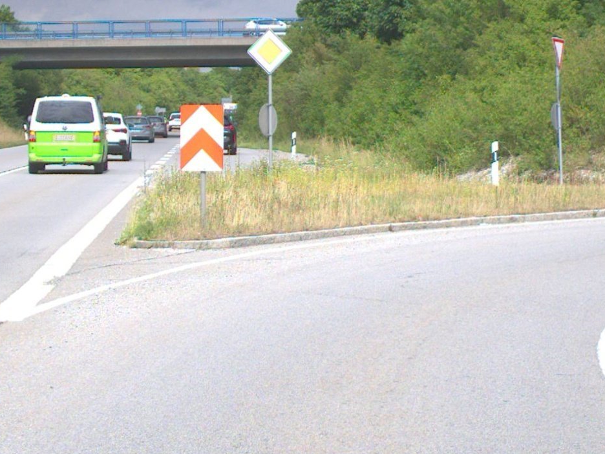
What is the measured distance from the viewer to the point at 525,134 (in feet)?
180

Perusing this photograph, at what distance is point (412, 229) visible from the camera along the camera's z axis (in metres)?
27.5

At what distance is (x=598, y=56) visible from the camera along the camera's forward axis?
51638 mm

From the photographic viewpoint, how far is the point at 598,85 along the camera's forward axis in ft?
169

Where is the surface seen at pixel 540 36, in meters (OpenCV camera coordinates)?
(6.27, -4.98, 58.34)

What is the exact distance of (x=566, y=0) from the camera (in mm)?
60139

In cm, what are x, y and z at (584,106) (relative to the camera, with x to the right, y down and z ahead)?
(657, -278, 5151)

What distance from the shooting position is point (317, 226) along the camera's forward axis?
26.2 m

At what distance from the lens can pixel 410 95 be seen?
74.5 meters

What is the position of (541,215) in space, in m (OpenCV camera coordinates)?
(3.30, -0.15, 30.51)

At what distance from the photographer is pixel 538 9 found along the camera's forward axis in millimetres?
63850

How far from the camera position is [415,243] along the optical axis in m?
25.1

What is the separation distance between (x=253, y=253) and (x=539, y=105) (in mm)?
30892
